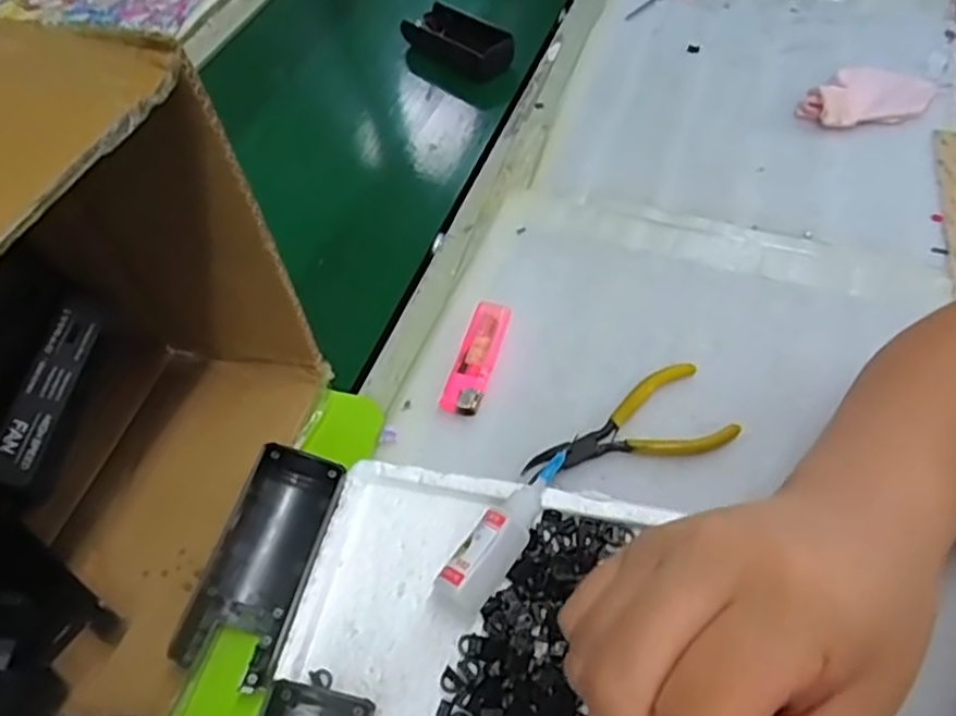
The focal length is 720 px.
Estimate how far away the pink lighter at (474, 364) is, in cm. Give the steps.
Edges: (498, 304), (455, 413)
Real span ≈ 7.0 cm
Apparent span = √((498 - 455)² + (413 - 304)²) = 117 px
Distance from the camera = focal length × real span / apparent span = 720 × 7.0 / 117 = 43.1 cm
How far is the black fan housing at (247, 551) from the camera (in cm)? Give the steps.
Edges: (324, 458), (241, 685)
Real span ≈ 11.5 cm
Apparent span = √((324 - 241)² + (685 - 458)²) = 242 px
Distance from the camera = focal length × real span / apparent span = 720 × 11.5 / 242 = 34.2 cm
